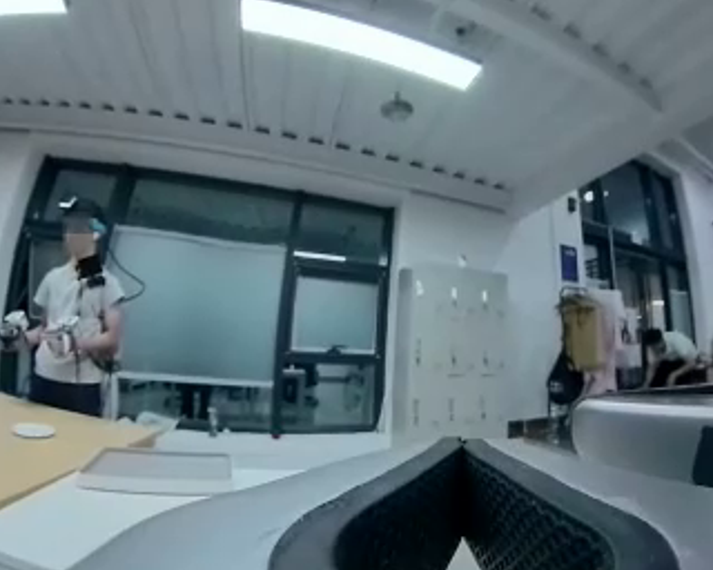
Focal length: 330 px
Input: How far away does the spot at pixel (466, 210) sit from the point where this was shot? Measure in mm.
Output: 3263 mm
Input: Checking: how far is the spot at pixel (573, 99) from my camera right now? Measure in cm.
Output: 179.9 cm
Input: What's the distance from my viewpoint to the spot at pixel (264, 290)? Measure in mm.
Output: 3086 mm
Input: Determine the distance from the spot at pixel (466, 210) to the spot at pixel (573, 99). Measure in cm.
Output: 159.3 cm
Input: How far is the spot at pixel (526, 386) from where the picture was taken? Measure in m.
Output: 2.994 m
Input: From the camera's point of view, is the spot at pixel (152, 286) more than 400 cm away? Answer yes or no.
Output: No
